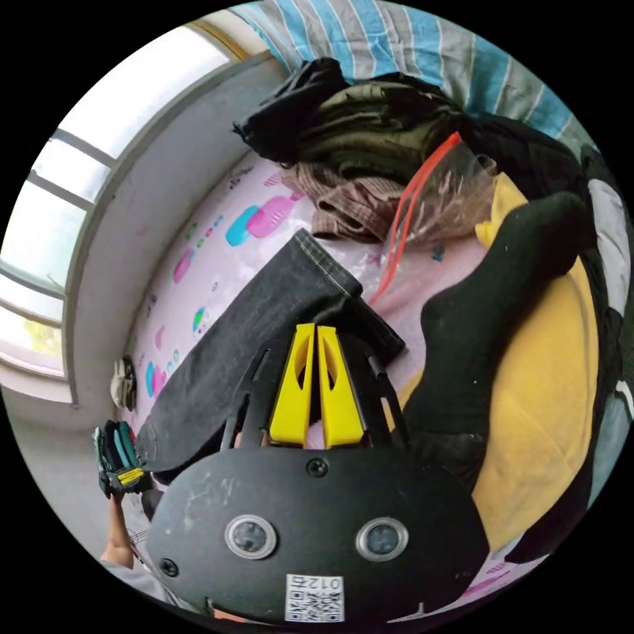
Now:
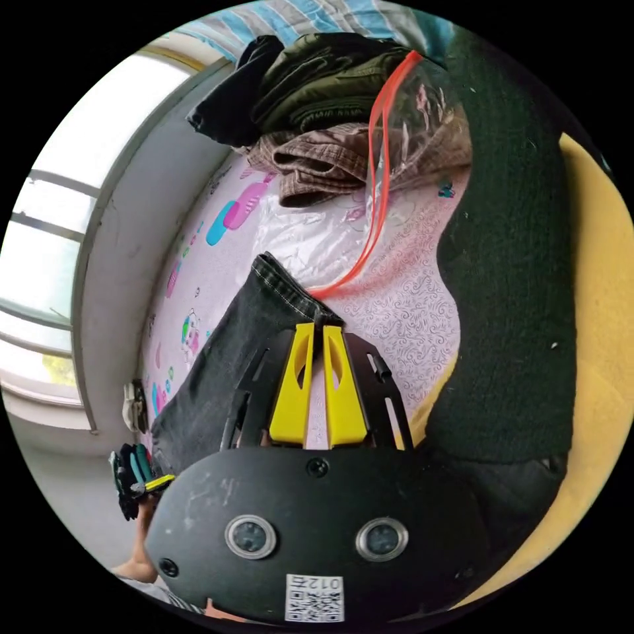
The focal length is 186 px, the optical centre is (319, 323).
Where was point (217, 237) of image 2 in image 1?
[239, 239]
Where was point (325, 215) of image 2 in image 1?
[345, 254]
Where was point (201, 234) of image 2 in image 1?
[219, 229]
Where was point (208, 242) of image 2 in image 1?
[228, 241]
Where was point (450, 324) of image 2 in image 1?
[419, 350]
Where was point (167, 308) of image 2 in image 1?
[174, 293]
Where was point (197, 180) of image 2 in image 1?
[216, 171]
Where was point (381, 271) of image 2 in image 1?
[380, 308]
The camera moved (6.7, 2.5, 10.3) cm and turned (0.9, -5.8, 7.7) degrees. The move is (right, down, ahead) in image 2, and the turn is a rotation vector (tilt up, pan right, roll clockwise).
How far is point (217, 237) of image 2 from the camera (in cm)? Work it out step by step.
Match in image 1: (239, 239)
Lens distortion: too large to triangulate
Estimated depth ≈ 49.5 cm
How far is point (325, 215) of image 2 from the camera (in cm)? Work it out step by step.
Match in image 1: (345, 254)
Lens distortion: too large to triangulate
Estimated depth ≈ 28.8 cm
